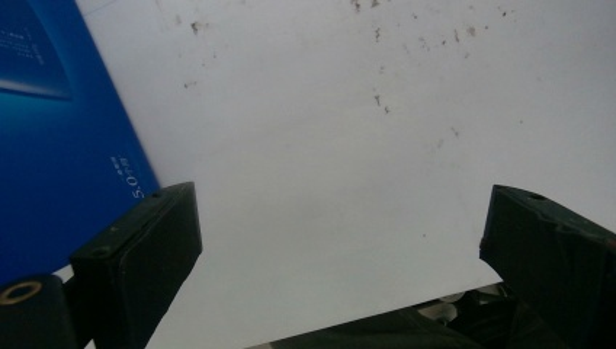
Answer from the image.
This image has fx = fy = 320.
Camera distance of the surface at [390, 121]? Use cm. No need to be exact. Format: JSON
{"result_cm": 23}
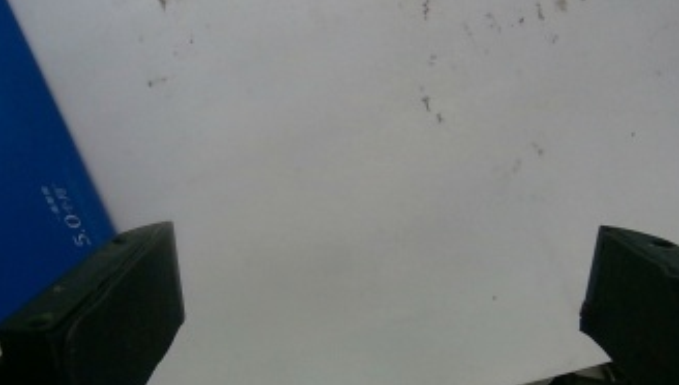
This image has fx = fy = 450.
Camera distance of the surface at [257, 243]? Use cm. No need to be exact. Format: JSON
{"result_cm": 24}
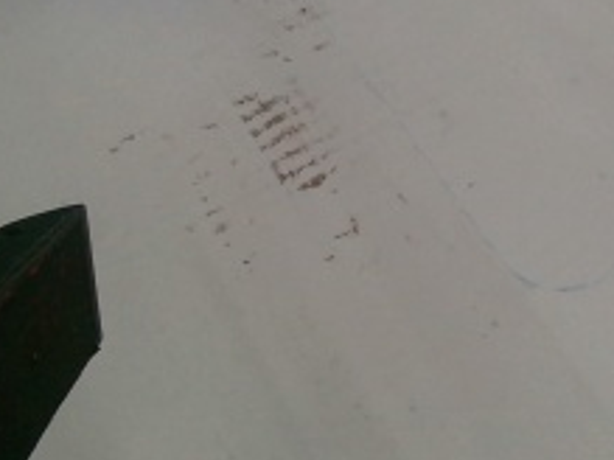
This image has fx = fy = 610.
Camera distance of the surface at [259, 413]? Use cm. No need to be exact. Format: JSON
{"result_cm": 27}
